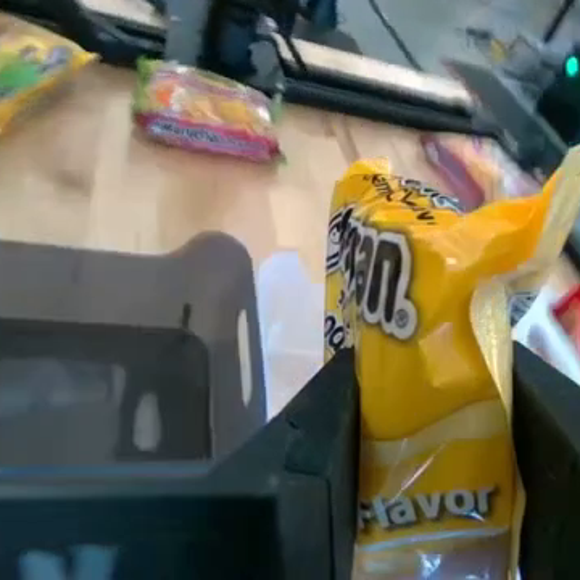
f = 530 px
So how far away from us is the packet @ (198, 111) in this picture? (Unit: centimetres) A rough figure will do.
46 centimetres
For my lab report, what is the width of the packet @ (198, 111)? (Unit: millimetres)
119 millimetres
